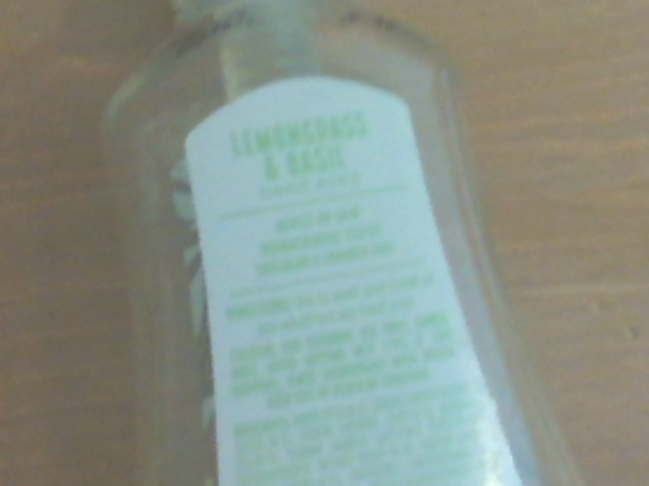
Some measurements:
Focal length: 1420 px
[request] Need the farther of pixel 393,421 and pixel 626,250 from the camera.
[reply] Given pixel 393,421 and pixel 626,250, the farther one from the lens is pixel 626,250.
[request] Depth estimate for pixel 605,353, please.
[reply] Seen from the camera, pixel 605,353 lies at a depth of 0.24 meters.
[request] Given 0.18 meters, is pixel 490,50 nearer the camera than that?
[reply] No
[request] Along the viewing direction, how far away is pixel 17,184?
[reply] Pixel 17,184 lies at roughly 0.23 meters from the camera.
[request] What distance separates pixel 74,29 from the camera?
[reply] The picture puts pixel 74,29 at a depth of 0.24 meters.
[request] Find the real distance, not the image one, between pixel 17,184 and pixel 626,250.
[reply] Straight-line distance, pixel 17,184 to pixel 626,250: 0.10 meters.
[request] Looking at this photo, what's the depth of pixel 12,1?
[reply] In camera coordinates, pixel 12,1 has a depth of 0.24 meters.
